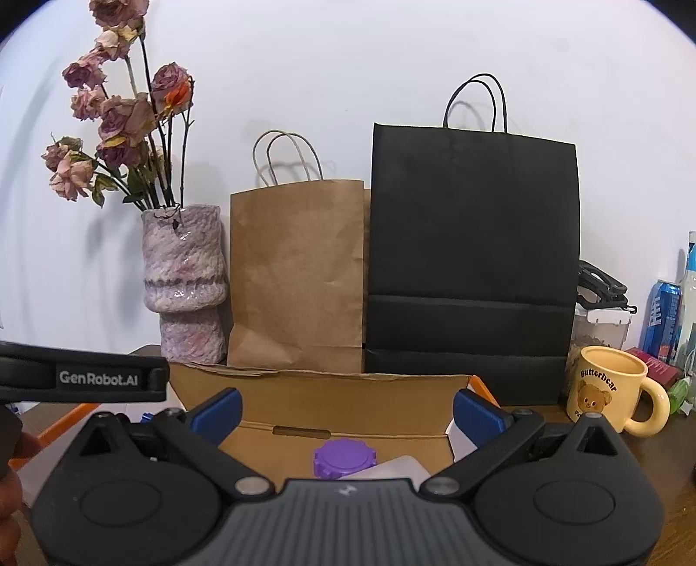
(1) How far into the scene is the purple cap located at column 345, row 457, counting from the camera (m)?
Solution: roughly 0.239 meters
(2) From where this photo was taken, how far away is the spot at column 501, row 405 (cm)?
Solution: roughly 36.0 centimeters
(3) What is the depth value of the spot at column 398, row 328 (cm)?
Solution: roughly 36.6 centimeters
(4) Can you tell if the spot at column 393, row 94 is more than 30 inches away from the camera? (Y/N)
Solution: N
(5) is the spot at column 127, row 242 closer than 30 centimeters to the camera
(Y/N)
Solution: N
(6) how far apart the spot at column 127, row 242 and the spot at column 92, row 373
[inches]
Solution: roughly 23.2 inches
